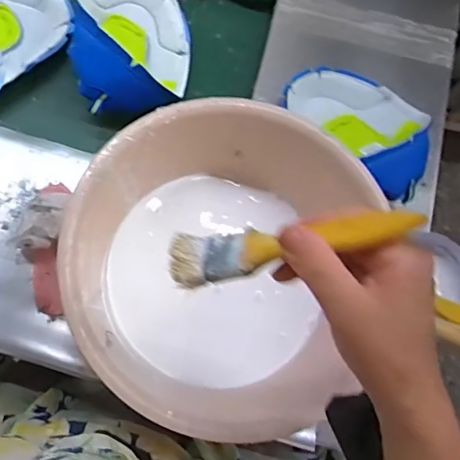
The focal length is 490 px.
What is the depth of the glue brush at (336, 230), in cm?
30.8
